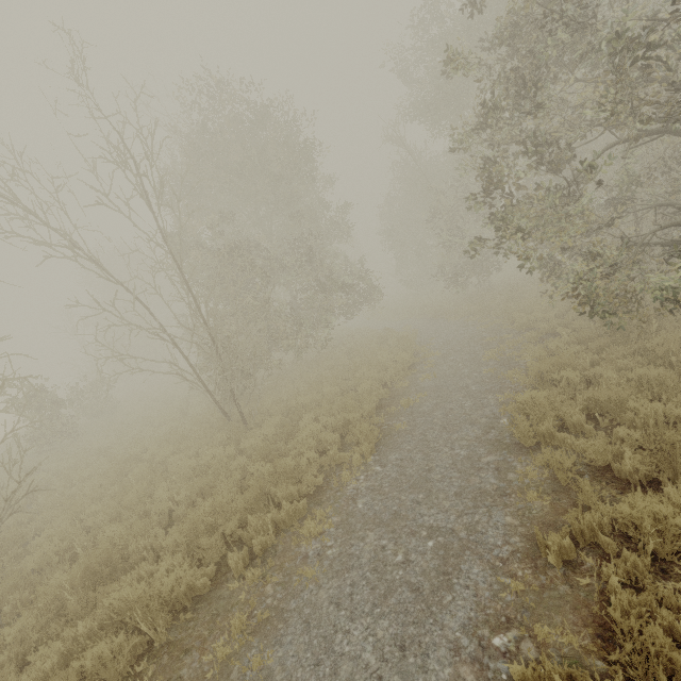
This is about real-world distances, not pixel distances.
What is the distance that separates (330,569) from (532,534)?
277 cm

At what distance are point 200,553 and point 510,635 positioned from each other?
4.58m

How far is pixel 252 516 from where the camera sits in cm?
592

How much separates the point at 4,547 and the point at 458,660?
31.2 ft

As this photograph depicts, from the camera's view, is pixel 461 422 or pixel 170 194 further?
pixel 170 194

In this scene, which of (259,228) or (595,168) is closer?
(595,168)

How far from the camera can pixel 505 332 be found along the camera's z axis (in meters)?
13.7

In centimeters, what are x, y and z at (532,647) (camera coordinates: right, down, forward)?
(183, 292, 324)

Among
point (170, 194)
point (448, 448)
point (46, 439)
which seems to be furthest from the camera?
point (170, 194)

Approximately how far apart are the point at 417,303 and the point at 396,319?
243cm

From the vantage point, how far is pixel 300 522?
6039 mm

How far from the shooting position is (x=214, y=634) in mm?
4391

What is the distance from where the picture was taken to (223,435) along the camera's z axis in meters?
10.1

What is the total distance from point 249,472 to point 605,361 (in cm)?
867

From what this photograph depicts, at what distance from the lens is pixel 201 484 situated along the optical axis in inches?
294

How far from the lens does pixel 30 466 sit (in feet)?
45.1

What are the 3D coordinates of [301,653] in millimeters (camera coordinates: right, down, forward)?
(-436, 3521, 3826)

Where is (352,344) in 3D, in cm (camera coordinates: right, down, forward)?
(64, 20, 1794)

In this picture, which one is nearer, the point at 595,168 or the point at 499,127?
the point at 595,168

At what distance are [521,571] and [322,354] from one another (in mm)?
14055

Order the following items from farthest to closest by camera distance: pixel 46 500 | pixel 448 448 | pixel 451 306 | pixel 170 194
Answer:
pixel 451 306 > pixel 170 194 > pixel 46 500 > pixel 448 448

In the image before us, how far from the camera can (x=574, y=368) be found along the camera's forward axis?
7309 millimetres

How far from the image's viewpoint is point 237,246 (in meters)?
13.9
